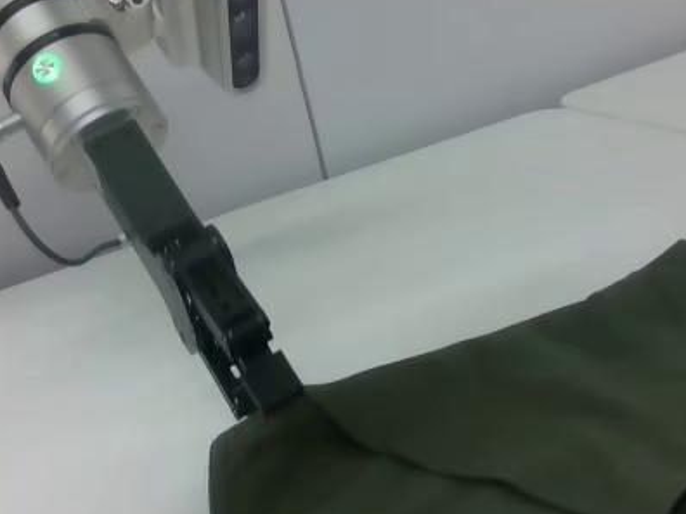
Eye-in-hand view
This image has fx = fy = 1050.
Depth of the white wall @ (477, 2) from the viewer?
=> About 88.2 centimetres.
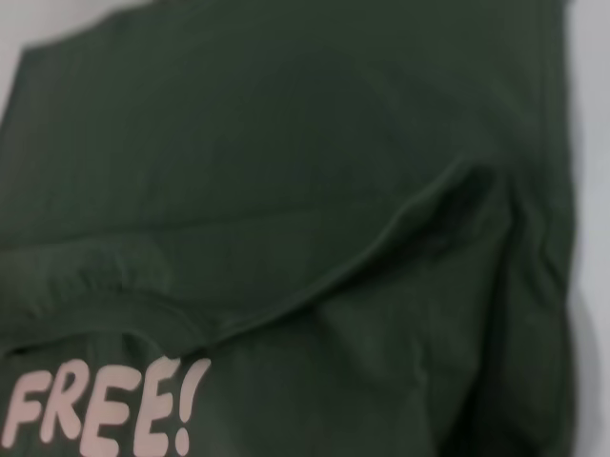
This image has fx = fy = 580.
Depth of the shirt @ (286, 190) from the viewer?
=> About 34.6 centimetres.
